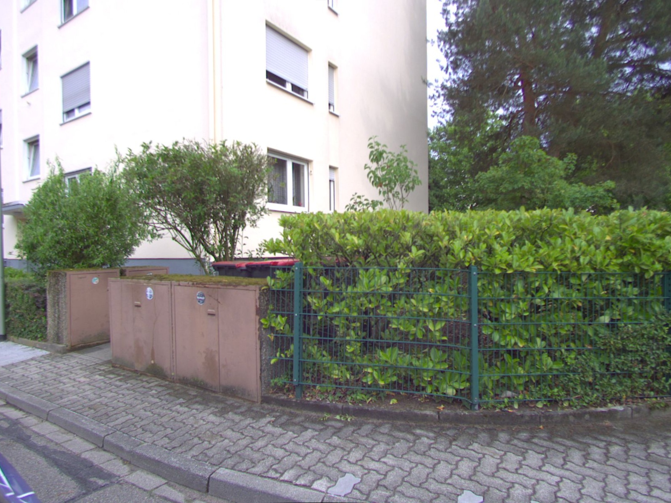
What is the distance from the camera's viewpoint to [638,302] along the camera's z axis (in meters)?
3.63

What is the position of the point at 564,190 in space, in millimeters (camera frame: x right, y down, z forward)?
(3934, -1032, 7324)

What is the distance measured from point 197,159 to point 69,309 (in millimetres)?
3066

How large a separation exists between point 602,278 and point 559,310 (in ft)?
1.32

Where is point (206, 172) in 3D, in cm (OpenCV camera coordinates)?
(-149, -89, 479)

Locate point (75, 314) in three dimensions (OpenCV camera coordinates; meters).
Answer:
(-3.69, 0.87, 5.84)

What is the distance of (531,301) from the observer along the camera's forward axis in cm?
337

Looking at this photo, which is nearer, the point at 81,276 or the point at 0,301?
the point at 81,276

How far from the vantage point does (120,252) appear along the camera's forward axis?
7077 mm

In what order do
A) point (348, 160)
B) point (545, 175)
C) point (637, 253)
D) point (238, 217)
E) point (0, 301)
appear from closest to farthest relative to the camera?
1. point (637, 253)
2. point (238, 217)
3. point (0, 301)
4. point (545, 175)
5. point (348, 160)

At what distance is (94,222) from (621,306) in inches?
283

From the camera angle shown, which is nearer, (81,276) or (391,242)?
(391,242)

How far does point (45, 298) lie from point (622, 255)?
7493mm

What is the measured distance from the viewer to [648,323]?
3.50 meters

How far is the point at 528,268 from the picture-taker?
11.5 feet

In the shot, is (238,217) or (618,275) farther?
(238,217)

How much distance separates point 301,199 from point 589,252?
8394 millimetres

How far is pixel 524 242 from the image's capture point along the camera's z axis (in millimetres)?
3595

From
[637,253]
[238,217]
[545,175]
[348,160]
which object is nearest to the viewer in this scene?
[637,253]

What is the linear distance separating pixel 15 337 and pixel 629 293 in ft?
26.9

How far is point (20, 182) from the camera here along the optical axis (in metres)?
13.7

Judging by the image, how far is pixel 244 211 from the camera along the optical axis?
5145mm

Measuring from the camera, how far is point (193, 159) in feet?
16.1
